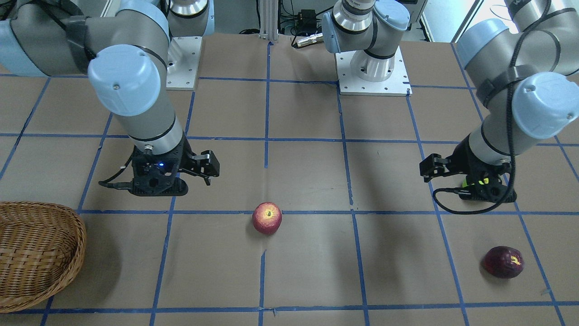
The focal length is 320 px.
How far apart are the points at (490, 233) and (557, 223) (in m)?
0.197
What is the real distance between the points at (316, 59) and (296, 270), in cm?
74.4
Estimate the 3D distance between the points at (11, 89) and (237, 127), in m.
0.748
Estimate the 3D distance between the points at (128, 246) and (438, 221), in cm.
81.6
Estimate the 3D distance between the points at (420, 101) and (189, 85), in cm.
78.6
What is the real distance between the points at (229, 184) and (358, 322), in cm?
48.1
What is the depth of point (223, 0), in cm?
235.3
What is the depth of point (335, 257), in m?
0.801
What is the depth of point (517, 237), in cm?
85.3
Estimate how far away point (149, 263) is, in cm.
77.2
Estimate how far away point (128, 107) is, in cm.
38.6
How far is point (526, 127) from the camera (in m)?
0.417
